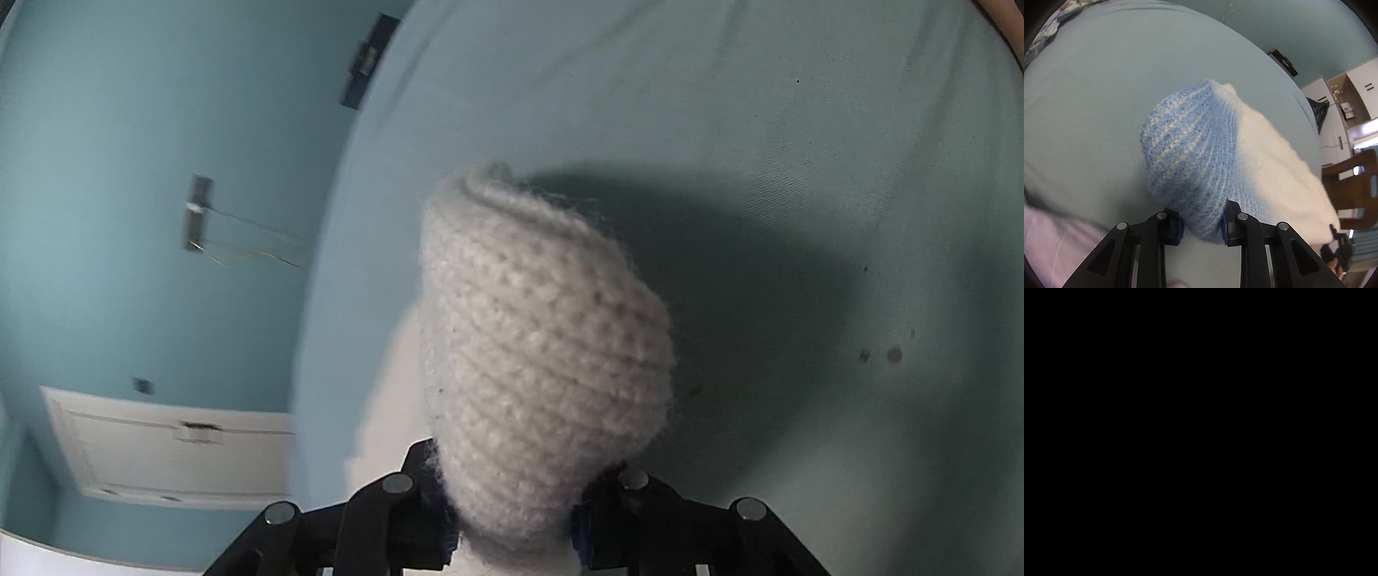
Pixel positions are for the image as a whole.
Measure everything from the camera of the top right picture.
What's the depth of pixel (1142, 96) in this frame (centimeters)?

roughly 20.8 cm

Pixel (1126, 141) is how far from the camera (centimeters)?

roughly 18.2 cm

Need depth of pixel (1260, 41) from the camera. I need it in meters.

roughly 1.103 m

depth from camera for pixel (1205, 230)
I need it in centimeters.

roughly 8.5 cm

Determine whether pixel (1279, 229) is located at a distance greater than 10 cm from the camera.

no

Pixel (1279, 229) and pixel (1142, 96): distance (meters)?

roughly 0.253 m

